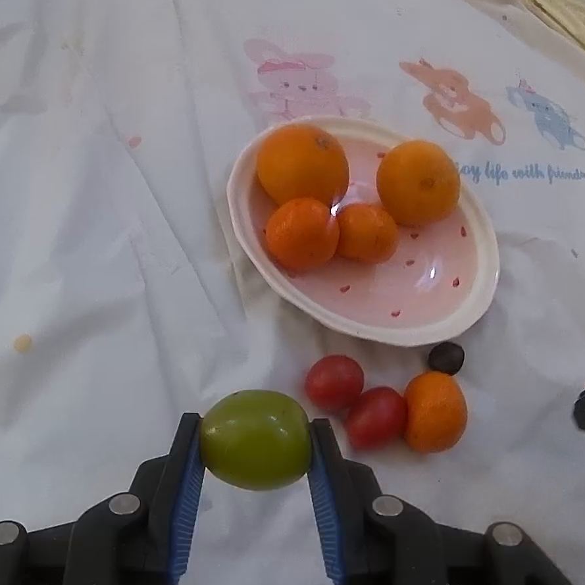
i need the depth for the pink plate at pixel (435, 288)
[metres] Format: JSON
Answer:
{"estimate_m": 0.260}
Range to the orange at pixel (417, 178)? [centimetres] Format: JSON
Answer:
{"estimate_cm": 24.2}
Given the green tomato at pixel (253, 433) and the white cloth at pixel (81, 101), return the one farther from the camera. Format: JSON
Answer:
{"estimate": "white cloth"}
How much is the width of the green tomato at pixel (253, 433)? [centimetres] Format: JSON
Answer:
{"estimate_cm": 3.0}
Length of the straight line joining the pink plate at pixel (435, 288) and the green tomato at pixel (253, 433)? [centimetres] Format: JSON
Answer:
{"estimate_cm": 20.8}
